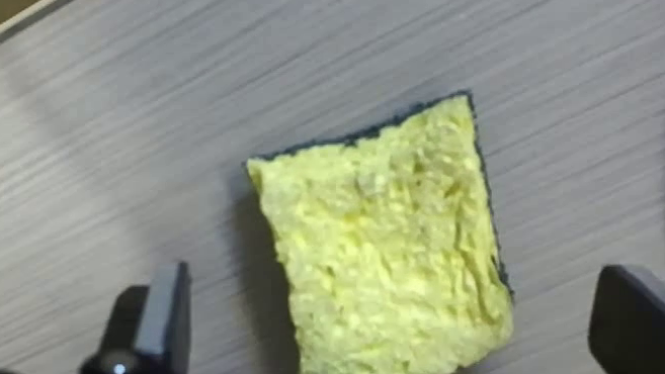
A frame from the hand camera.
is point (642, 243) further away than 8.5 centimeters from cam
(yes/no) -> yes
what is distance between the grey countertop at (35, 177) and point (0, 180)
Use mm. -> 9 millimeters
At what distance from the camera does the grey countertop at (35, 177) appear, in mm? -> 175 millimeters
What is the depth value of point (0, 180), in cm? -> 17.5 centimeters
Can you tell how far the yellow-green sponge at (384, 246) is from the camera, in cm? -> 17.6 centimeters
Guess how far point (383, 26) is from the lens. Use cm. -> 16.9 centimeters
